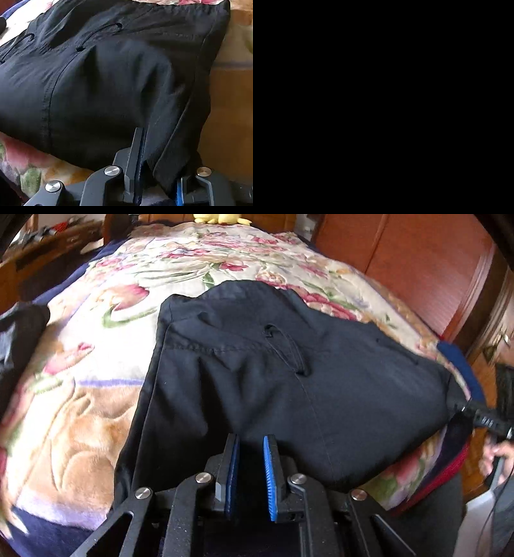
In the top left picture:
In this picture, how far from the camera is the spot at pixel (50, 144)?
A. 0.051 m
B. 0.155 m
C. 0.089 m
B
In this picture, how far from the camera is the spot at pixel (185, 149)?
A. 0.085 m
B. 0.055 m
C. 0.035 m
A
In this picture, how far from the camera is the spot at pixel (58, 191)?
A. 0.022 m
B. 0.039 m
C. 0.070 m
C
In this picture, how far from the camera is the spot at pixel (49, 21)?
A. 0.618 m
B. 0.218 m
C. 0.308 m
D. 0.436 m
C
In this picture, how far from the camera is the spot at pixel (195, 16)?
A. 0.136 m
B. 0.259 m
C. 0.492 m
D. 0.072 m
B
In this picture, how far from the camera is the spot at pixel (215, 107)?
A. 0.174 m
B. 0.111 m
A
